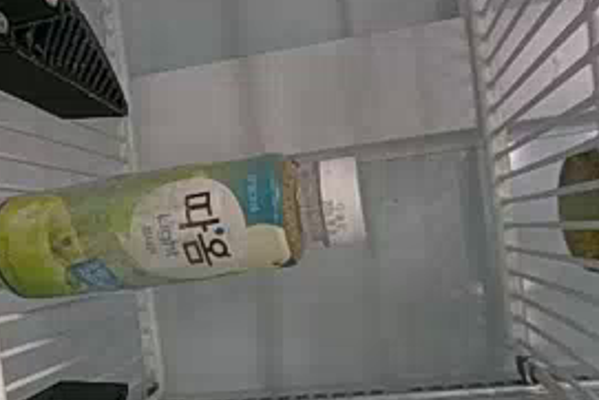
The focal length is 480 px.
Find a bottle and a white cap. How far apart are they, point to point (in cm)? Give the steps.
Bottle: pixel (195, 222), depth ~ 21.2 cm
White cap: pixel (341, 206), depth ~ 21.0 cm
Gap across the image ~ 6.4 cm
Depth gap = 21.2 - 21.0 = 0.2 cm
Distance = sqrt(gap across the image**2 + depth gap**2) = sqrt(6.4**2 + 0.2**2) = 6.4 cm
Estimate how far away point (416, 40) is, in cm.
36.0
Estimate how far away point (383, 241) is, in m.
0.38
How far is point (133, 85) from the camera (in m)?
0.40
